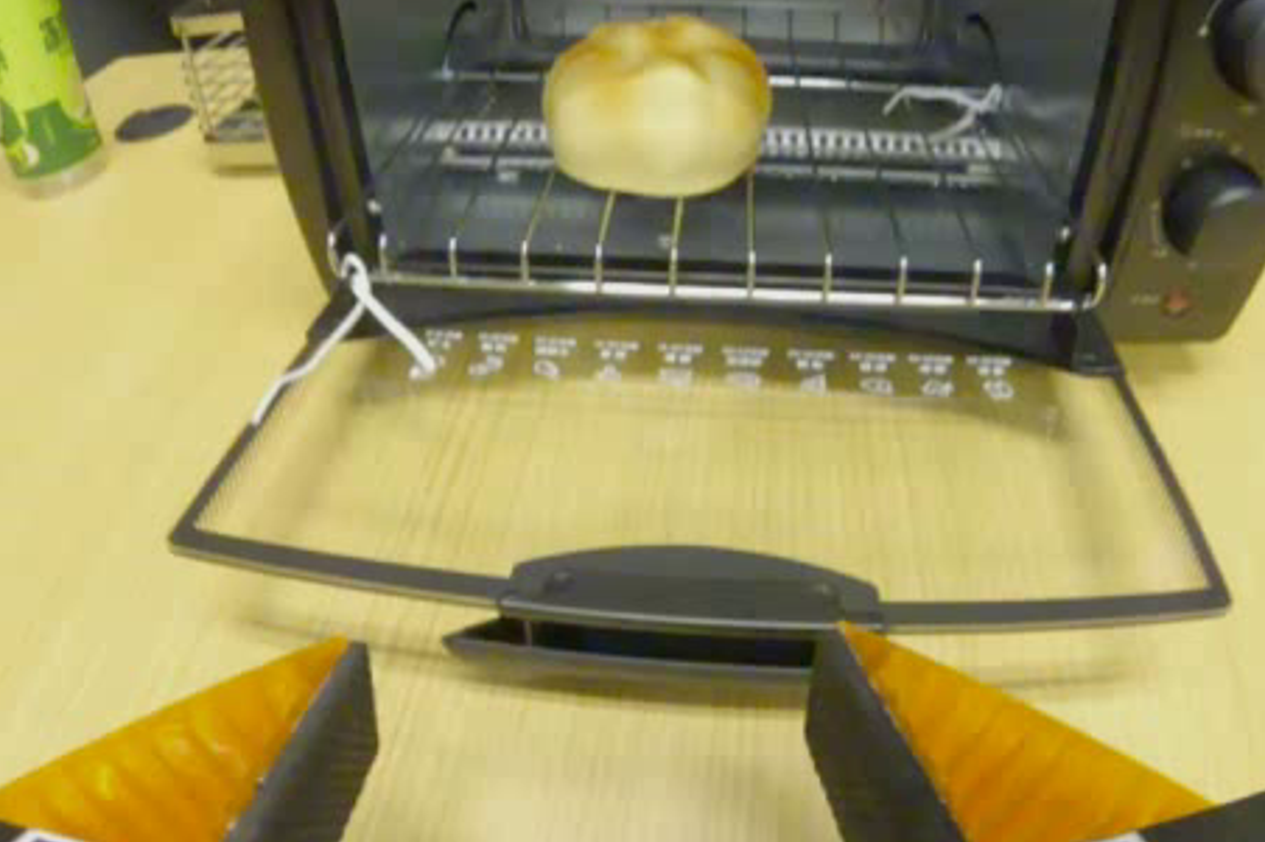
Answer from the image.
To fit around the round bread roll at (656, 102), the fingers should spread 72 mm.
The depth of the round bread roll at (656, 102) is 265 mm.
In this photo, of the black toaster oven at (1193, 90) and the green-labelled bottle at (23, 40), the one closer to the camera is the black toaster oven.
